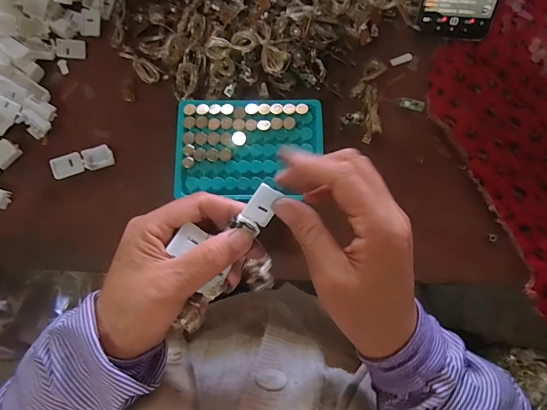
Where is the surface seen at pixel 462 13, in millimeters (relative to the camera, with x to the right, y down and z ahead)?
(194, -196, 378)

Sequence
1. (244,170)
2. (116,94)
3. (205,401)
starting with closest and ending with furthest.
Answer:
(205,401)
(244,170)
(116,94)

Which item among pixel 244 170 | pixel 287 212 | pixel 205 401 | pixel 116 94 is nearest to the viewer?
pixel 287 212

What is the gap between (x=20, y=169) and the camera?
366 mm

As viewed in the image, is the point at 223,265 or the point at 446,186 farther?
the point at 446,186

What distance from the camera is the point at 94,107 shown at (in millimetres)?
382

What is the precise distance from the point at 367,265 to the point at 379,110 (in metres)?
0.22

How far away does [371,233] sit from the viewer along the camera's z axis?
0.21 meters

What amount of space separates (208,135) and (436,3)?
267 mm

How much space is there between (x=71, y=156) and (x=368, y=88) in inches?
11.97

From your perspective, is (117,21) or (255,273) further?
(117,21)

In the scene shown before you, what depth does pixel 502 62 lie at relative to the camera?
1.245ft

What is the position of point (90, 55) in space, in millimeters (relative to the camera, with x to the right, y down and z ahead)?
(-195, -160, 395)

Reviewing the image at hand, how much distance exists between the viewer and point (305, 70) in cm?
36.4

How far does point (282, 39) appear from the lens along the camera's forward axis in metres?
0.35

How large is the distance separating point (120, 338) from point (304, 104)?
244mm

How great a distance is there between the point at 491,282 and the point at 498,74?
210 millimetres

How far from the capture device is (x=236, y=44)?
0.35 metres

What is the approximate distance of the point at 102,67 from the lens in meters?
0.39

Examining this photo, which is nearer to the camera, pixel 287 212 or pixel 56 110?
pixel 287 212

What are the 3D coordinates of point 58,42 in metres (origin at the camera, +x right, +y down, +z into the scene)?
(-0.227, -0.172, 0.390)

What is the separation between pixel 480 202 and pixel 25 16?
49.2 centimetres

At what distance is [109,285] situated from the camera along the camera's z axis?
24.6 cm
